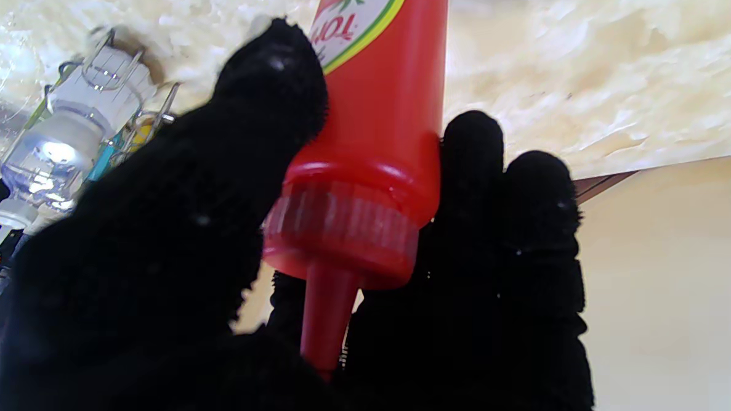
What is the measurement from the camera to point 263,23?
0.218 metres

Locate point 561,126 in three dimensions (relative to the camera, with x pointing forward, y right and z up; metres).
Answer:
(0.269, 0.159, 0.064)

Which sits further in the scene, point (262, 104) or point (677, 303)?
point (677, 303)

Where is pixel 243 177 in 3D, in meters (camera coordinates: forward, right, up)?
(0.061, -0.022, 0.005)

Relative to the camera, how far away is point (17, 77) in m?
0.291

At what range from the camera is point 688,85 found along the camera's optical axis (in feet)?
0.727

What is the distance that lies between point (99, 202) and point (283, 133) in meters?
0.034

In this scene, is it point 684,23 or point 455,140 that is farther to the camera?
point 684,23

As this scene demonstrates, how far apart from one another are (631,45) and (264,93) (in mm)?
238

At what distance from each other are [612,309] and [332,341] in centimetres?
29.9

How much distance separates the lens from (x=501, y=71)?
0.230 meters

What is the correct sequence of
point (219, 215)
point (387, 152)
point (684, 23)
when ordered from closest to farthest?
1. point (219, 215)
2. point (387, 152)
3. point (684, 23)

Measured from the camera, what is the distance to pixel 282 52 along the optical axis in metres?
0.074

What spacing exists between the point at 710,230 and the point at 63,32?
0.522 metres

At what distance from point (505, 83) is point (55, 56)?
0.346m

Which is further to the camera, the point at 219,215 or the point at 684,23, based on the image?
the point at 684,23

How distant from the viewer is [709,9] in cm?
17.7

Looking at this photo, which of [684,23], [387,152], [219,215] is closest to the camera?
[219,215]

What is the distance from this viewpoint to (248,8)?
0.211 meters

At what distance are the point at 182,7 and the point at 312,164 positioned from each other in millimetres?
198

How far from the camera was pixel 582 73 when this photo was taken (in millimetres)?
222

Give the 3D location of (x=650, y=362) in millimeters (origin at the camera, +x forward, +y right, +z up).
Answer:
(254, 221, -122)

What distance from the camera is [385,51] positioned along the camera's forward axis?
10.3cm
